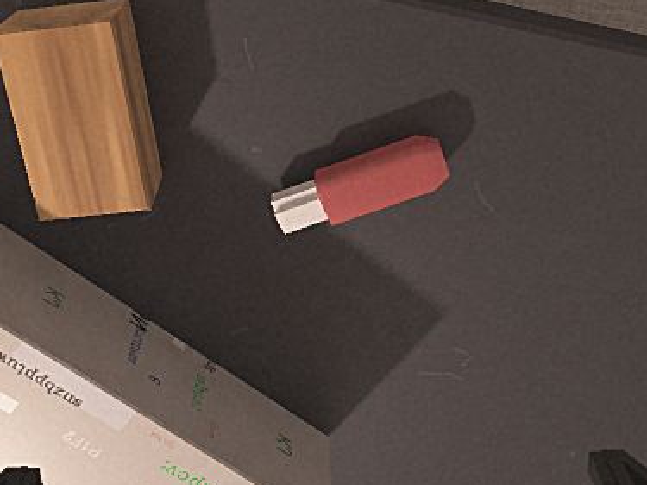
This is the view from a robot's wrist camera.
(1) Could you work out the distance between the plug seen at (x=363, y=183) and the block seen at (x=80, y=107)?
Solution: 8.6 centimeters
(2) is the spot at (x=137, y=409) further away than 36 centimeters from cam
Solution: no
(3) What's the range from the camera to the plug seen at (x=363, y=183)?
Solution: 29.0 centimeters
